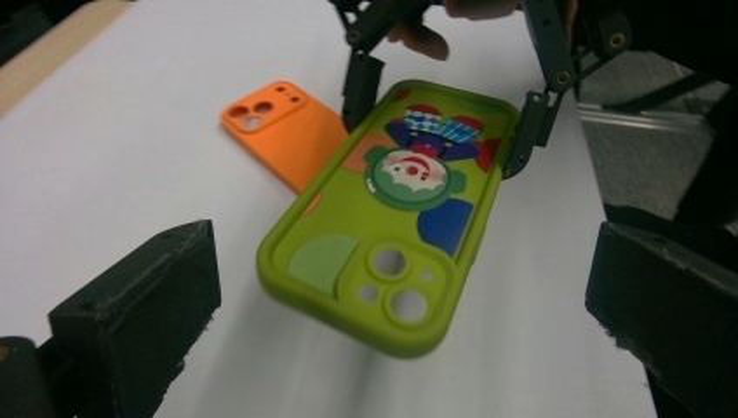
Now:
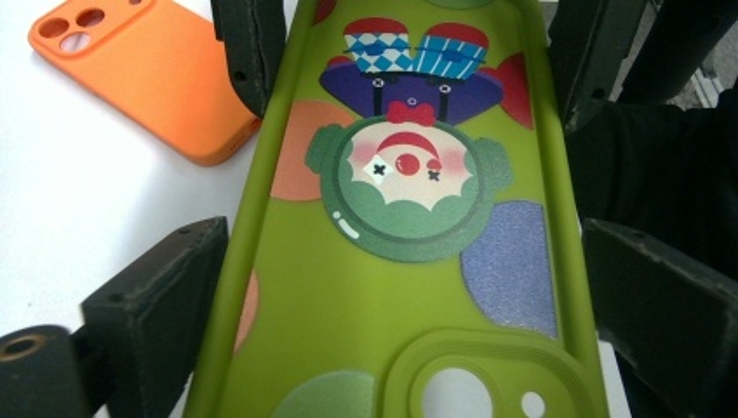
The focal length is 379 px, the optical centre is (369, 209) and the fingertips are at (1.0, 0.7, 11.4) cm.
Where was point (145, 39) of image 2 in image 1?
[298, 125]
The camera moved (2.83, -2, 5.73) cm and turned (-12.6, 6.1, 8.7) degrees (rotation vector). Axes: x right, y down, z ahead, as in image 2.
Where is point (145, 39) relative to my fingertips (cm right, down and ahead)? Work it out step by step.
Same point in image 1: (298, 125)
Lens distortion: small
With the camera's turn undone = (298, 125) rotated by (12.6, -6.1, -8.7) degrees = (228, 44)
Shift in x = 228 - 145 = 83 px
Pixels from centre = 228 - 369 = -141 px
Depth = (focal length * move right - pixels from centre * move ahead) / shift = (379 * 2.83 - (-141) * 5.73) / 83 = (1072.57 - (-807.93)) / 83 = 1880.5 / 83 = 22.7 cm
Right of the camera ≈ -13.6 cm
Down from the camera ≈ -10.3 cm
From the fingertips = (right, down, depth) - fingertips = (-13.6, -10.3, 22.7) - (1.0, 0.7, 11.4) = (-14.6, -11.0, 11.3) cm
Would closing now pinch that exact spot? no
